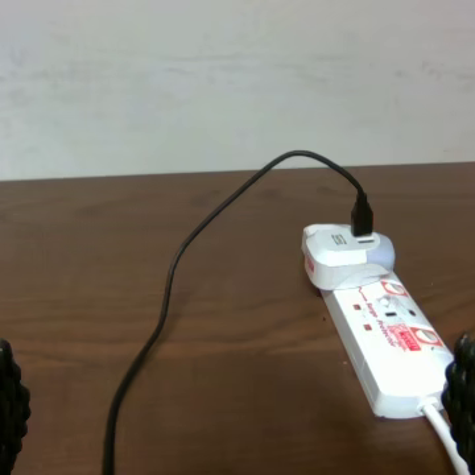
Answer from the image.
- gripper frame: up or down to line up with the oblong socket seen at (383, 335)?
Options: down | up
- down
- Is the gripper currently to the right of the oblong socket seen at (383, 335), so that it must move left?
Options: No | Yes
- No
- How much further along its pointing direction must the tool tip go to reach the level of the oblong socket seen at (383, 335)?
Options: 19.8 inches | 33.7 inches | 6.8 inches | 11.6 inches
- 6.8 inches
